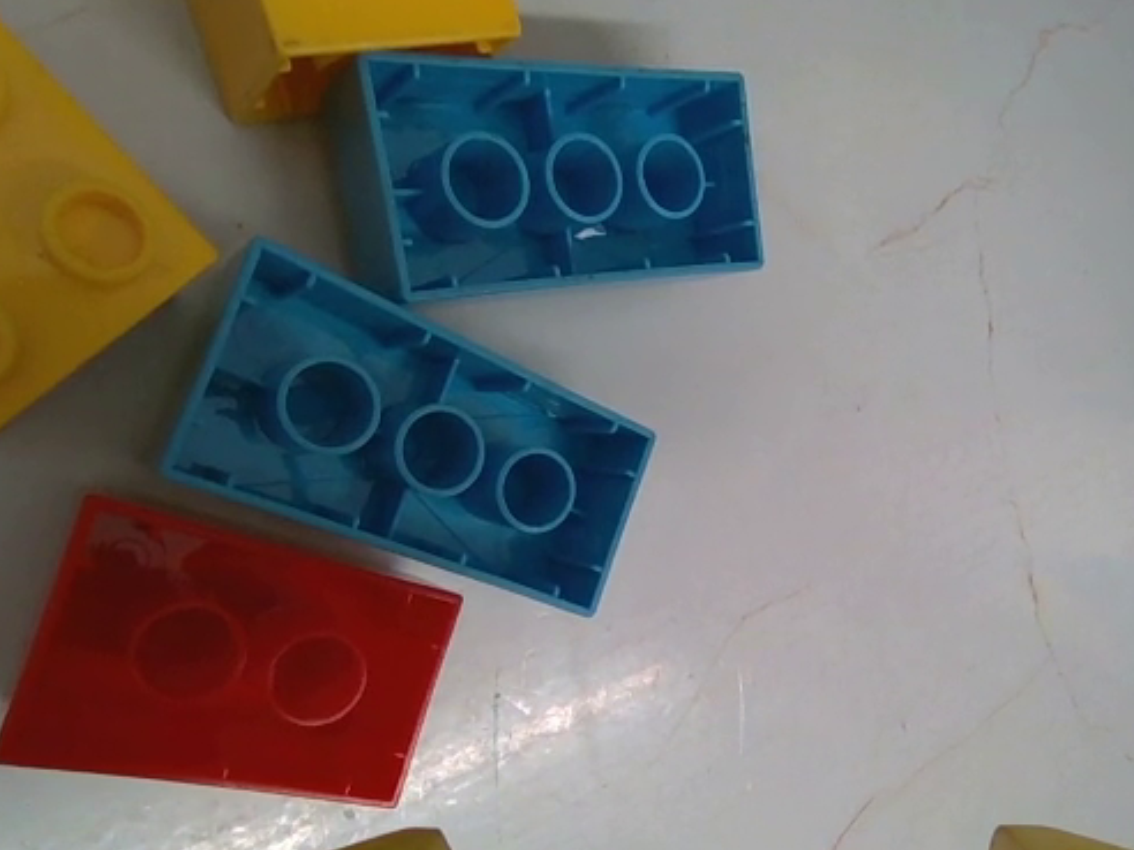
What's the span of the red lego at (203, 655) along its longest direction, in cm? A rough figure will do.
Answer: approx. 5 centimeters
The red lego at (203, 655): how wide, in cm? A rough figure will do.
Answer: approx. 3 centimeters
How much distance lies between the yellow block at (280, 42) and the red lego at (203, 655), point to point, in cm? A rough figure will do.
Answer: approx. 7 centimeters
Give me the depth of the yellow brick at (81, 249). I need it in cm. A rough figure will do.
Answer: approx. 9 centimeters
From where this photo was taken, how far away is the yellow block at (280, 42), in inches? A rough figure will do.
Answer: approx. 4 inches
